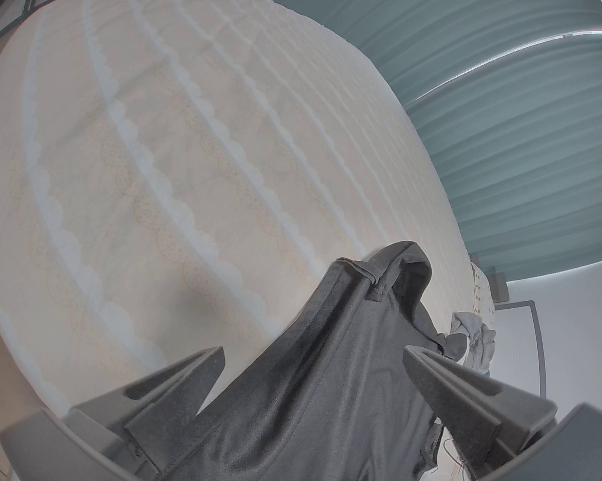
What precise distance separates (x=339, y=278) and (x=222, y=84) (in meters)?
0.25

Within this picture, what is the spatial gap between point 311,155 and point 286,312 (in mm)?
188

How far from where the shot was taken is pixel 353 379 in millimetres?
178

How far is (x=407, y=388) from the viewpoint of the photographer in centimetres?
24.1

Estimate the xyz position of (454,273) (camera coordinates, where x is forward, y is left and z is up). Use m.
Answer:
(0.626, -0.604, -0.121)

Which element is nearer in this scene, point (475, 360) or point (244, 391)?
point (244, 391)

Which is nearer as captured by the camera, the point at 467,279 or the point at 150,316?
the point at 150,316

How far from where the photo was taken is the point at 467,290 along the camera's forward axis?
781mm

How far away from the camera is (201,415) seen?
0.09m

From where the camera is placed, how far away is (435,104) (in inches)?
39.31

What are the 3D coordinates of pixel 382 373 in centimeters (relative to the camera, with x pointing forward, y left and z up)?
(21.2, -10.7, -17.6)

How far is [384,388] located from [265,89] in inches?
16.94

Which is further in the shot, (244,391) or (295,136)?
(295,136)

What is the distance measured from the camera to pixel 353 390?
0.566ft

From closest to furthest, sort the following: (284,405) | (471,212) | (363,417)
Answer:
(284,405), (363,417), (471,212)

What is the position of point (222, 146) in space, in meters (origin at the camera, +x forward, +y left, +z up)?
(0.163, 0.072, 0.086)

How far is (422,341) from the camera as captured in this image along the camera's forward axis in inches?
11.91

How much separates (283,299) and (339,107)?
36.2 centimetres

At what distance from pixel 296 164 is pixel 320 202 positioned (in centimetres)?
5.2

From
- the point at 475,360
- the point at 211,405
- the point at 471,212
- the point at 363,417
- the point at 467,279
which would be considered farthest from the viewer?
the point at 471,212

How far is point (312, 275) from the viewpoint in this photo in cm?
18.8

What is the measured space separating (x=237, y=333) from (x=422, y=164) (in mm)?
900

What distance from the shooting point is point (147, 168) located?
119 mm
